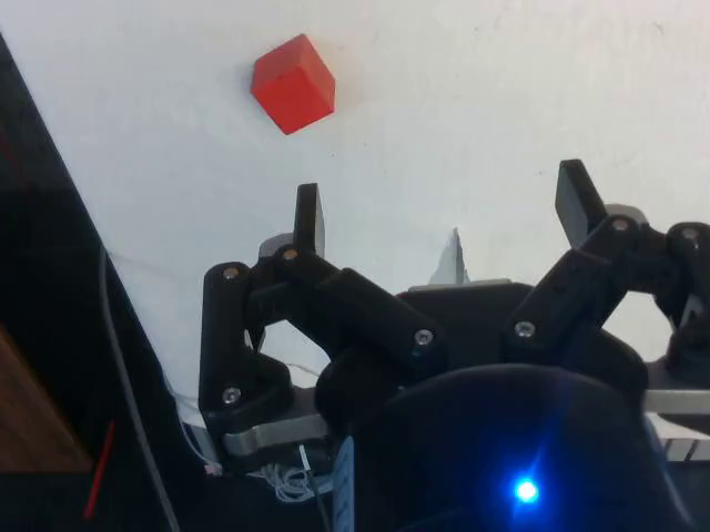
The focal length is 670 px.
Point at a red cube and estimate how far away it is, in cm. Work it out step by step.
Location: (292, 83)
Opposite edges: (272, 50), (313, 121)
Apparent size = sqrt((313 - 272)**2 + (121 - 50)**2) = 82 px
Actual size ~ 6.8 cm
Depth = focal length * actual size / apparent size = 670 * 6.8 / 82 = 55.6 cm
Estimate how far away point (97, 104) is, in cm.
60.7
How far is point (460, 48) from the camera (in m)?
0.561
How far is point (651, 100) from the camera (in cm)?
59.4
